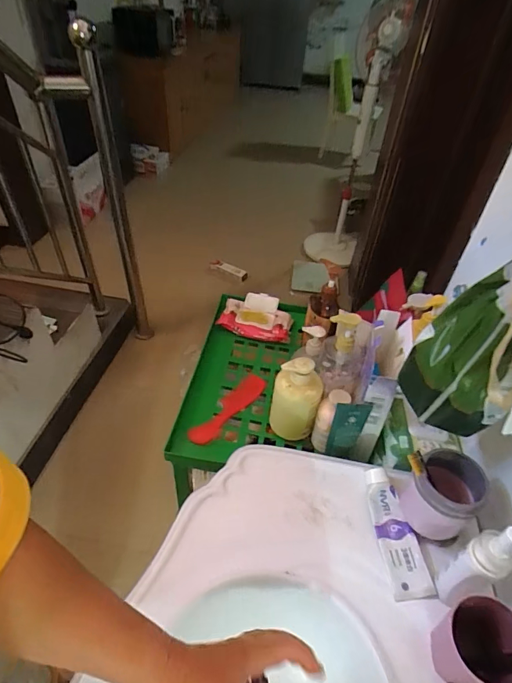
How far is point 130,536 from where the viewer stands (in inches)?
53.01

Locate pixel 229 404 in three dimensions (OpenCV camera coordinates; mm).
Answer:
(-58, 135, 840)

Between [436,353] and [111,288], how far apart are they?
62.27 inches

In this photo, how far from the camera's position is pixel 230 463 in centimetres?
62.2

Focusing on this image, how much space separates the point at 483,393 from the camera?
448mm

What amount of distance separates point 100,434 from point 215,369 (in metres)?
0.92

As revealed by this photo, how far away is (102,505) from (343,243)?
1873 millimetres

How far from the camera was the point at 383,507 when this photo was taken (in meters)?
0.57

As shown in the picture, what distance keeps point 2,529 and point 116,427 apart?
4.472 feet

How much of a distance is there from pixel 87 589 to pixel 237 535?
261 millimetres

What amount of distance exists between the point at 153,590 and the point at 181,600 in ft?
0.13

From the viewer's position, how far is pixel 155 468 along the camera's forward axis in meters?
1.49

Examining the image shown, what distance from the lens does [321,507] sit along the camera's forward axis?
0.58 metres

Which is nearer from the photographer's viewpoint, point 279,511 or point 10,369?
point 279,511

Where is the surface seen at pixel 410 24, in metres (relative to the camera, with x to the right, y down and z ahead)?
(0.590, -1.209, 1.502)

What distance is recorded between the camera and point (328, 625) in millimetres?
506

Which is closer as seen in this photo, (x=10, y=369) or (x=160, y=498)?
(x=10, y=369)

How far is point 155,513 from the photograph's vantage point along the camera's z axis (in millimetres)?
1395

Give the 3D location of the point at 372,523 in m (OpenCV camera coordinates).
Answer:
(0.168, 0.261, 0.564)

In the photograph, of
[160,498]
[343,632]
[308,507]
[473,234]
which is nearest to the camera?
[343,632]

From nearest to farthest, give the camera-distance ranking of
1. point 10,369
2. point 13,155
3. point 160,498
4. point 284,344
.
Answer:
point 284,344 → point 10,369 → point 13,155 → point 160,498

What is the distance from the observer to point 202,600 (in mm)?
517

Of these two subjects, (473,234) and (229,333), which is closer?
(473,234)
